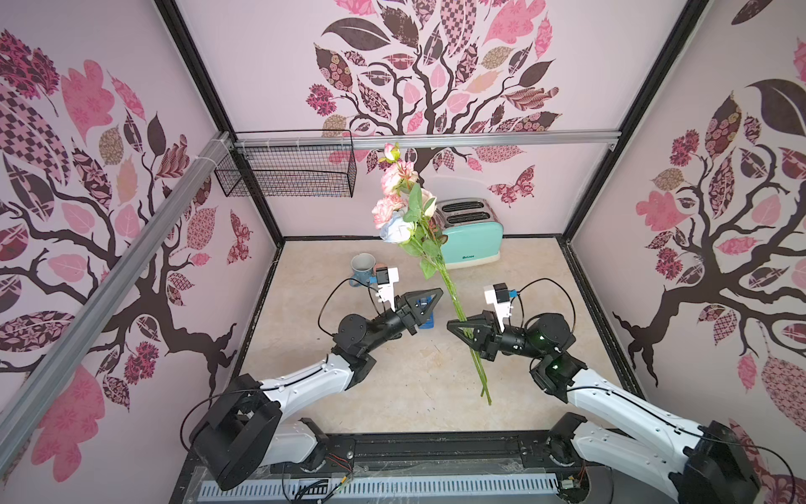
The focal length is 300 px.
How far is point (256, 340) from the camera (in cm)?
96.1
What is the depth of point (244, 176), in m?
0.973
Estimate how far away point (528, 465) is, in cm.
74.1
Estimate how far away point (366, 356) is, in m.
0.626
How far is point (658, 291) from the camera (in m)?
0.827
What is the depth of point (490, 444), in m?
0.776
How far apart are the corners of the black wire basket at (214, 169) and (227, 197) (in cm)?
7.9
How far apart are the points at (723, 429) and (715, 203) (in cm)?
50.3
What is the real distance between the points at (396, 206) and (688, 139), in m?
0.746
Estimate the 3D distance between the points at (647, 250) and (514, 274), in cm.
39.4
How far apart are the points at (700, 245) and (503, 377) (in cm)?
57.7
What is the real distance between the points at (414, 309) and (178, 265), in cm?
59.0
